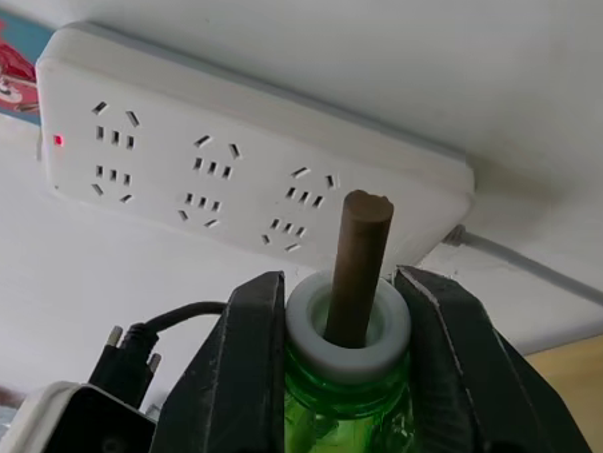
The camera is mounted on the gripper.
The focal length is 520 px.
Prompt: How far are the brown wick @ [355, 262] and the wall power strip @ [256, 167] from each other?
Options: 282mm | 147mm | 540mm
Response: 147mm

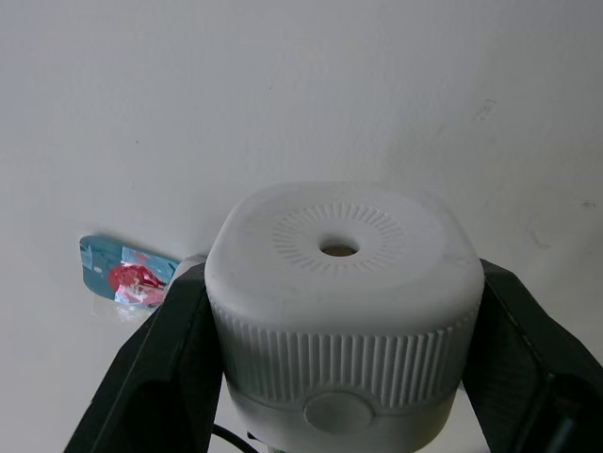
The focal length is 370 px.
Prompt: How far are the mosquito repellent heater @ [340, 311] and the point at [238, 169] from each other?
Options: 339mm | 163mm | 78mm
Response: 163mm

